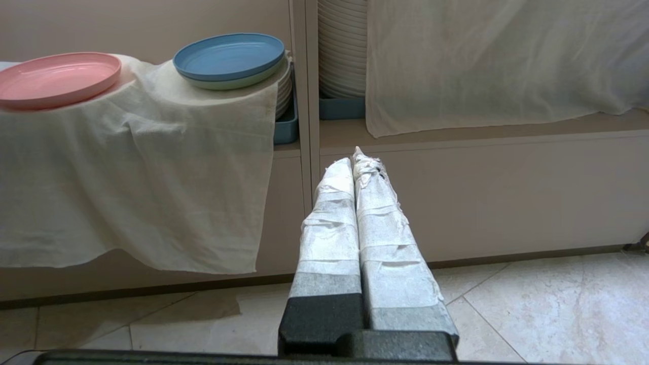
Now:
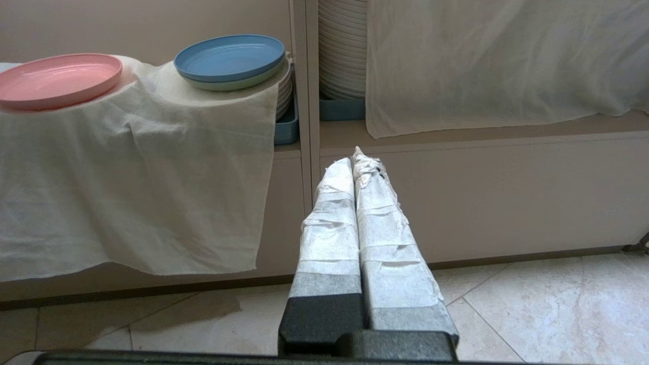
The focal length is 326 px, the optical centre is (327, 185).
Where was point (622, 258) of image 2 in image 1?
[623, 257]
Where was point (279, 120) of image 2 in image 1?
[278, 119]
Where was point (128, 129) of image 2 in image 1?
[127, 128]
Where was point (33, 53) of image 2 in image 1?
[32, 52]
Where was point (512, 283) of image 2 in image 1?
[512, 282]
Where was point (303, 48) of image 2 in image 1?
[303, 47]
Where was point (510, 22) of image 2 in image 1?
[511, 20]
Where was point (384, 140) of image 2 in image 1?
[384, 139]
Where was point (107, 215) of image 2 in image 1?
[107, 214]
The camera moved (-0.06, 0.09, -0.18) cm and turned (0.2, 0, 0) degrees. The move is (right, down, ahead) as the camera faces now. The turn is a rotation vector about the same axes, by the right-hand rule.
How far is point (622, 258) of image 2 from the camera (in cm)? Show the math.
Same point in image 1: (623, 257)
Lens distortion: small
With the camera's turn undone = (623, 257) rotated by (-0.2, 0, 0) degrees = (623, 258)
Shift in x = 623 − 622 = 1 px, too small to triangulate
Depth by eye ≈ 85.7 cm
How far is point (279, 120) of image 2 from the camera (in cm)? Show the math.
Same point in image 1: (278, 119)
Lens distortion: small
With the camera's turn undone = (278, 119) rotated by (-0.2, 0, 0) degrees = (278, 120)
Shift in x = 278 − 279 = -1 px, too small to triangulate
Depth by eye ≈ 53.9 cm
